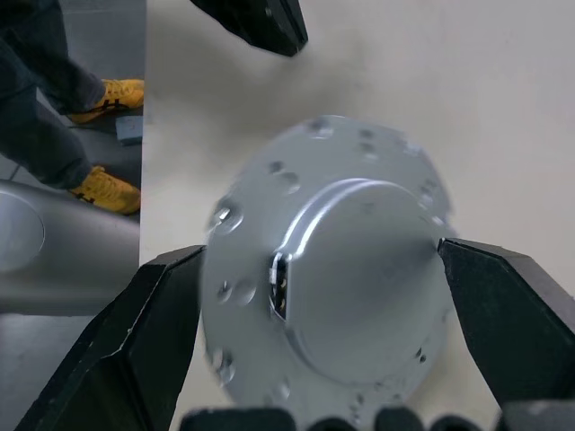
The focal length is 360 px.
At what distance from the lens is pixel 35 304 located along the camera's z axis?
1.018 ft

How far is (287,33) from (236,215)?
9.0cm

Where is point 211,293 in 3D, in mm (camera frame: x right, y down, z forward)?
(-16, 18, 82)

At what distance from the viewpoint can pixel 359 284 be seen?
0.092m

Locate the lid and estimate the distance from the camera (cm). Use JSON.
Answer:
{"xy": [333, 268], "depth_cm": 8.7}

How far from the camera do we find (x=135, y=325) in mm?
63

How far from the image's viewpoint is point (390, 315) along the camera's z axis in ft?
0.337

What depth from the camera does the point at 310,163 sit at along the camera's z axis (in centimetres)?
9.3

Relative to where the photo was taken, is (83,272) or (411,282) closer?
(411,282)

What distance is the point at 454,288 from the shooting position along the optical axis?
9.3 centimetres

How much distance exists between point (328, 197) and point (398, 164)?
1.09 inches

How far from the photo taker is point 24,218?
29.0 centimetres

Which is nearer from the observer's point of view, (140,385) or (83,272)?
(140,385)

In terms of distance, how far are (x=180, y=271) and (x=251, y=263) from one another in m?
0.017

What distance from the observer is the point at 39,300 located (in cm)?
30.9

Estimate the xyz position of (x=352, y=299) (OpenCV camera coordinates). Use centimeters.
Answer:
(1.8, 2.2, 9.1)

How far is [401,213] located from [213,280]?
2.07 inches

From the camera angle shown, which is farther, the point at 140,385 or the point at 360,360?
the point at 360,360
